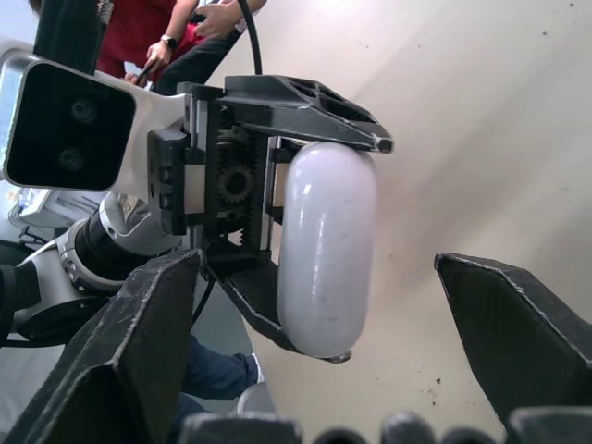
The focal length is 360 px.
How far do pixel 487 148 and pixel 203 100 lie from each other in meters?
0.14

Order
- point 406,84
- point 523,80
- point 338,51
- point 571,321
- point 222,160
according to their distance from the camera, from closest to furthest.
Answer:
point 571,321
point 222,160
point 523,80
point 406,84
point 338,51

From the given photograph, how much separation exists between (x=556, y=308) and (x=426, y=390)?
0.333 ft

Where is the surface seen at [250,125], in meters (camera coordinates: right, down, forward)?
(-0.016, -0.033, 0.124)

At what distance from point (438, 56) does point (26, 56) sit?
0.720 feet

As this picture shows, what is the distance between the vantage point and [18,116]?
110 millimetres

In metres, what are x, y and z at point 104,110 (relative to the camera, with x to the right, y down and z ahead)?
(-0.067, -0.039, 0.125)

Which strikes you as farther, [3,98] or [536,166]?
[536,166]

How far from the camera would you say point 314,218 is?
0.08m

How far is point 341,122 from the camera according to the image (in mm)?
88

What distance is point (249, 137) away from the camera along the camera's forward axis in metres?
0.14

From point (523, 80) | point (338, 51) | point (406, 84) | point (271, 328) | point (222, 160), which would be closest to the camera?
point (271, 328)

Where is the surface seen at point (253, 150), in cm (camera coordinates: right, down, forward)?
(-1.8, -2.9, 14.4)

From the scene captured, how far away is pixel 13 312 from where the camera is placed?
0.24m

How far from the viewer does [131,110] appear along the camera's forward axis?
13.0 centimetres

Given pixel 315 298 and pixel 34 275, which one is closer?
pixel 315 298

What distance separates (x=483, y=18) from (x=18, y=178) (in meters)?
0.25

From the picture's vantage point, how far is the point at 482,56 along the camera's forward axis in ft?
0.67

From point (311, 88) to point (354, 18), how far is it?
26.3 cm

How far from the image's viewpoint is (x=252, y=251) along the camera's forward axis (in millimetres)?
153

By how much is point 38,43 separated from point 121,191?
5.7 cm

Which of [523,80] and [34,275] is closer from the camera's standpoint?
[523,80]

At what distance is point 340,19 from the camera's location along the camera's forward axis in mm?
347
